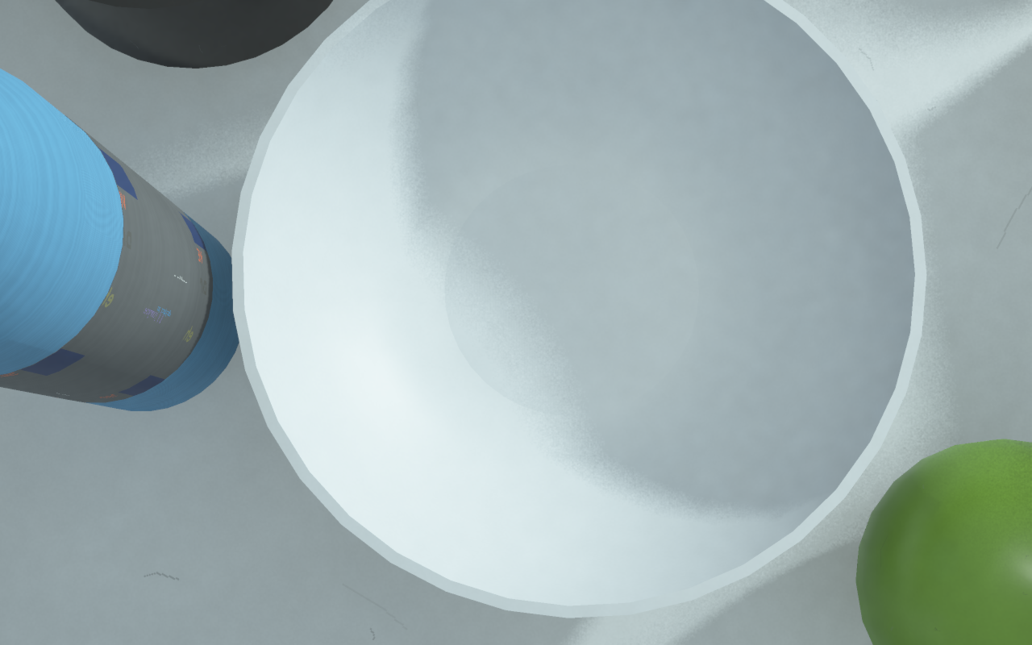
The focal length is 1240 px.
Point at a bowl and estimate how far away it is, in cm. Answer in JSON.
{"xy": [579, 291], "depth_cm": 36.6}
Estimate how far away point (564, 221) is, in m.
0.37
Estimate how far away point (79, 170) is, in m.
0.23
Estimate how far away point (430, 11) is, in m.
0.34
